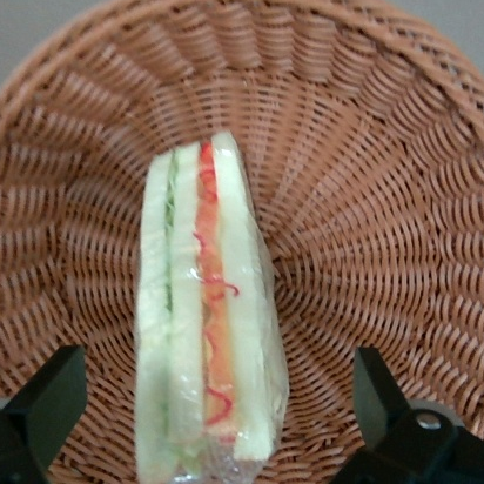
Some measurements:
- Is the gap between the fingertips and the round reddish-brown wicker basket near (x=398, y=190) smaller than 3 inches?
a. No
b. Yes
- a
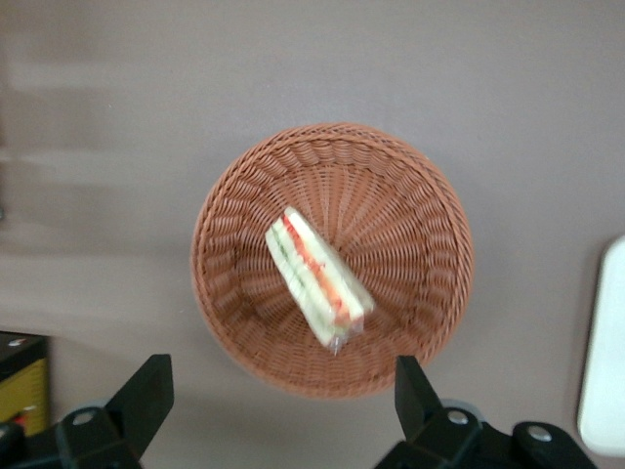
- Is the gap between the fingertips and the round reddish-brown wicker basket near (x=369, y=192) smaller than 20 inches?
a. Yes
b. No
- a
